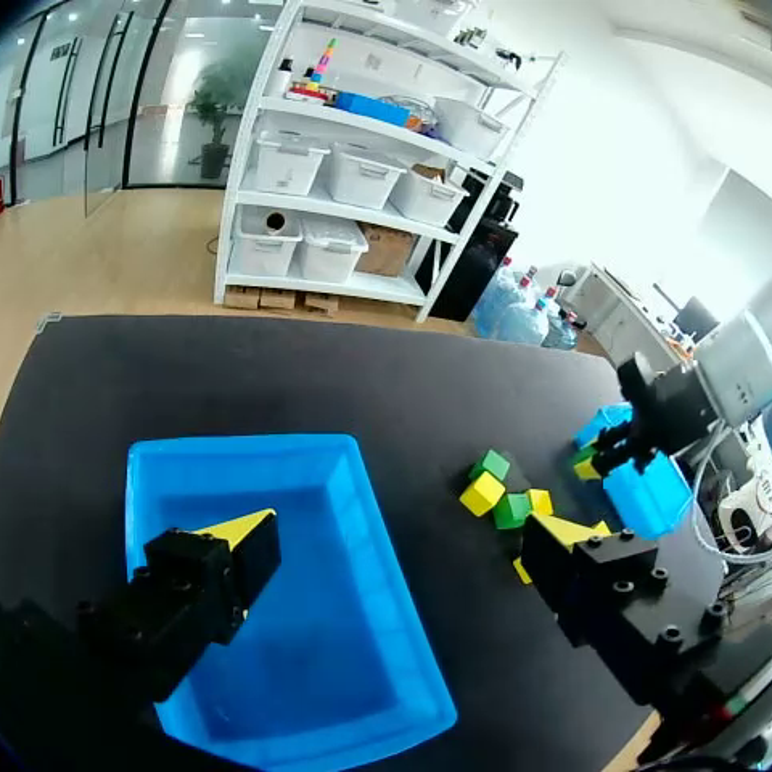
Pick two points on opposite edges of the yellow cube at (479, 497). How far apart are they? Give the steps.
Physical size ≈ 4.3 cm
Endpoints: (468, 509), (498, 479)
Apparent size = √((498 - 468)² + (509 - 479)²) = 42 px
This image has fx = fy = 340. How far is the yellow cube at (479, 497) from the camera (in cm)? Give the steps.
Distance from the camera = focal length · physical size / apparent size = 340 · 4.3 / 42 = 34.8 cm
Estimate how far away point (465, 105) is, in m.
1.038
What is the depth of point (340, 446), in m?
0.247
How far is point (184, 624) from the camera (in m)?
0.046
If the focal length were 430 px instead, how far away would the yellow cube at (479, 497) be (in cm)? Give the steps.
Distance from the camera = focal length · physical size / apparent size = 430 · 4.3 / 42 = 44.0 cm
